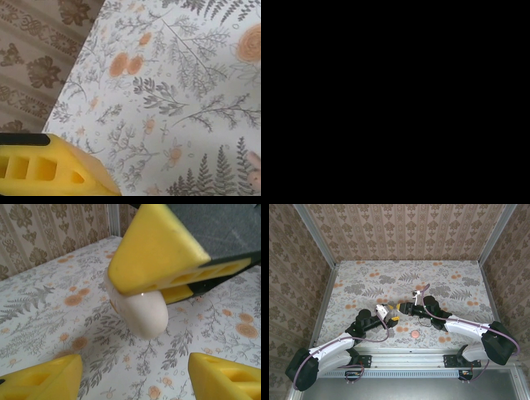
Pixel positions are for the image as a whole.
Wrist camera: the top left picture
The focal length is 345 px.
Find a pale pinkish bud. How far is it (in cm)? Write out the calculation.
Position in the image: (257, 169)
Edges: (259, 156), (260, 191)
Size in the image = sqrt((260 - 259)^2 + (191 - 156)^2) = 35 px
Real size ≈ 2.7 cm
Depth = focal length * real size / size in the image = 345 * 2.7 / 35 = 26.6 cm
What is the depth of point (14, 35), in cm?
65.2
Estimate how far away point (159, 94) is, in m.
0.40
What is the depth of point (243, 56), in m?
0.32
